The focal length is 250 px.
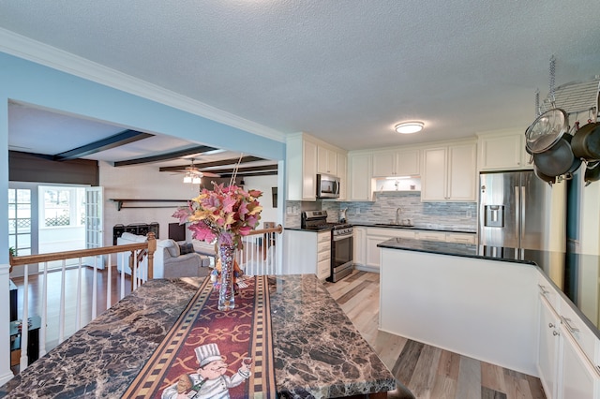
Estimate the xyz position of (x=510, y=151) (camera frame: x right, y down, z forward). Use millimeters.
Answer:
(2902, -666, 3500)

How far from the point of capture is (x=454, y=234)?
13.2ft

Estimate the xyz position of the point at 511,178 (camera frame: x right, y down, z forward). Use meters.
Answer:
(2.87, -0.29, 3.45)

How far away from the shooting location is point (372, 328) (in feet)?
8.95

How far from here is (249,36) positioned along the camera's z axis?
162 centimetres

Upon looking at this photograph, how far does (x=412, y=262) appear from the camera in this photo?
97.3 inches

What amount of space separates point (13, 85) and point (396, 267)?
3321mm

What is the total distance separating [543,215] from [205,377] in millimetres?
4232

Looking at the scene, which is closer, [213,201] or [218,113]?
[213,201]

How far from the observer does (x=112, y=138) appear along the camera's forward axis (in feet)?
12.1

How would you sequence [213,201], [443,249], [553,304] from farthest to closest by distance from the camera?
[443,249] → [553,304] → [213,201]

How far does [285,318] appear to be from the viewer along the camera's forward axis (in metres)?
1.11

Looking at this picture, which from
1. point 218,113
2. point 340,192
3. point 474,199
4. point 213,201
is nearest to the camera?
point 213,201

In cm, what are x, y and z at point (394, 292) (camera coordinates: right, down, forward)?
(96, 95, 259)

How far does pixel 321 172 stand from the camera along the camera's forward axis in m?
4.41

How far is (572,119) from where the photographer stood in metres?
3.12

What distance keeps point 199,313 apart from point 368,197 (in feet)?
14.2

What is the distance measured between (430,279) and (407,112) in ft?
6.00

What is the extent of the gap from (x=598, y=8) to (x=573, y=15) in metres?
0.10

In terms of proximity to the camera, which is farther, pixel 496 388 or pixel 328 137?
pixel 328 137

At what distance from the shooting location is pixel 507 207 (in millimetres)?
3453

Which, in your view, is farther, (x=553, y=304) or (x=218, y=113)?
(x=218, y=113)

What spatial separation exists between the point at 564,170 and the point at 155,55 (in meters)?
3.04
